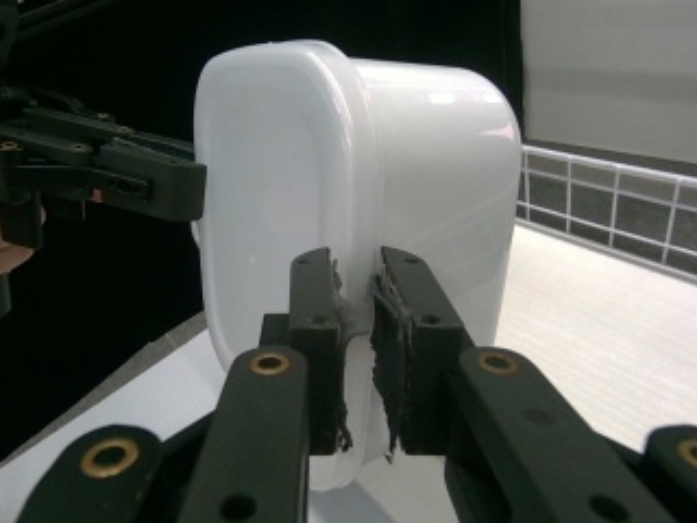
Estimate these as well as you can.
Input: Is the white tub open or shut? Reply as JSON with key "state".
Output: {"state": "shut"}
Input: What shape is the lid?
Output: The lid is a rectangle with rounded corners.
Input: Looking at this photo, what's the depth of the container located at [345, 164]? In cm, please. Round it. Leave out the unit.
Output: 12
Input: how far away is the point at [251, 99] from the point at [399, 482]
In cm, please. Round it. Leave out the unit.
Output: 33
Input: Say how far the container located at [345, 164] is from the point at [362, 73]. In cm, please. Round it. Leave out the unit.
Output: 4
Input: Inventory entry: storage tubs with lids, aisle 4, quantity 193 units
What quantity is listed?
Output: 193 units
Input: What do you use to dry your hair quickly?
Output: A hair dryer
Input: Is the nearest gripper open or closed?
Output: It is nearly closed, gripping the edge of the white container.
